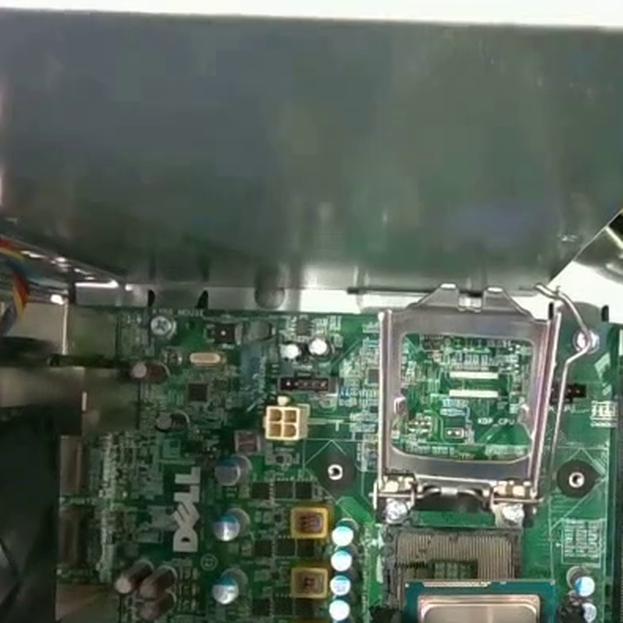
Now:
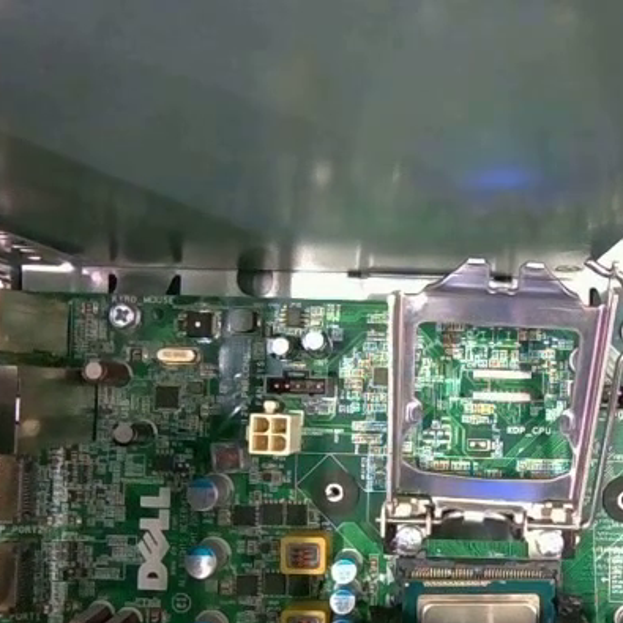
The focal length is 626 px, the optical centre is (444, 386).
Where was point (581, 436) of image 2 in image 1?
[535, 425]
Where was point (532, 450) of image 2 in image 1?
[498, 437]
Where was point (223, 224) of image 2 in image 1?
[248, 257]
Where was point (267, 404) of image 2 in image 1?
[280, 399]
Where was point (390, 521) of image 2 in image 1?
[381, 495]
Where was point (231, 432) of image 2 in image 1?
[250, 422]
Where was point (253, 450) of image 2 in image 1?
[268, 436]
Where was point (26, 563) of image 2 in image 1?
[82, 529]
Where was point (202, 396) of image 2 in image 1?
[226, 392]
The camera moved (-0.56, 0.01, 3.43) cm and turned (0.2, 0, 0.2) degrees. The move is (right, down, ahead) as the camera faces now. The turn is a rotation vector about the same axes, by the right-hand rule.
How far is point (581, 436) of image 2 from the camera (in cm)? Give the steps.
Same point in image 1: (535, 425)
Lens distortion: small
Corrected for the turn = (535, 425) rotated by (-0.2, 0, -0.2) degrees = (535, 427)
Parallax in x = 535 − 581 = -46 px
Pixels from centre = 535 − 444 = 91 px
Depth = (focal length × move right − pixels from centre × move ahead) ÷ parallax = (626 × (-0.56) − 91 × 3.43) ÷ (-46) = (-350.56 − 312.13) ÷ (-46) = -662.69 ÷ (-46) = 14.4 cm
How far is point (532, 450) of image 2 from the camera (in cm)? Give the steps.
Same point in image 1: (498, 437)
Lens distortion: small
Corrected for the turn = (498, 437) rotated by (-0.2, 0, -0.2) degrees = (498, 439)
Parallax in x = 498 − 532 = -34 px
Pixels from centre = 498 − 444 = 54 px
Depth = (focal length × move right − pixels from centre × move ahead) ÷ parallax = (626 × (-0.56) − 54 × 3.43) ÷ (-34) = (-350.56 − 185.22) ÷ (-34) = -535.78 ÷ (-34) = 15.8 cm
